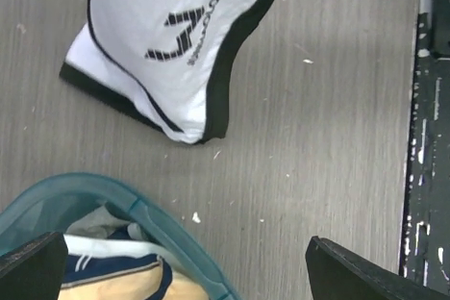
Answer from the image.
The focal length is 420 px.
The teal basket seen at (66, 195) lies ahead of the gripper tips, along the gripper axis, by 14 centimeters.
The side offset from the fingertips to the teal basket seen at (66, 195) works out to 10 centimeters to the left.
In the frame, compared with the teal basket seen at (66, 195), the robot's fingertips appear lower.
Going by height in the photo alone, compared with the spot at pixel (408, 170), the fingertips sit lower.
